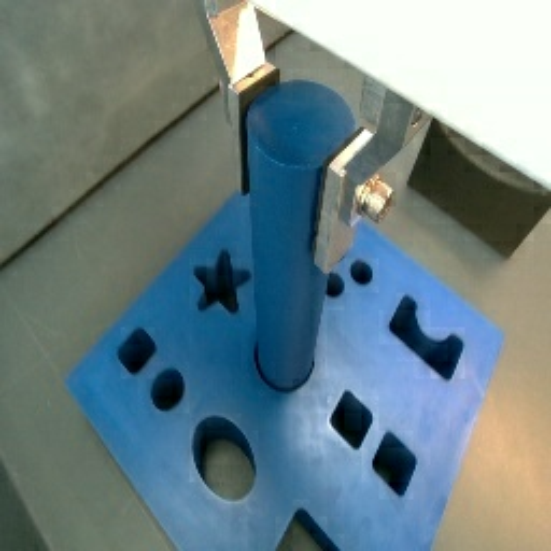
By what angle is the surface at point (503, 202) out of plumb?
1°.

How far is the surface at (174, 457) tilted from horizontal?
0°.

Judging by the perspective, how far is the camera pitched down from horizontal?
56°.

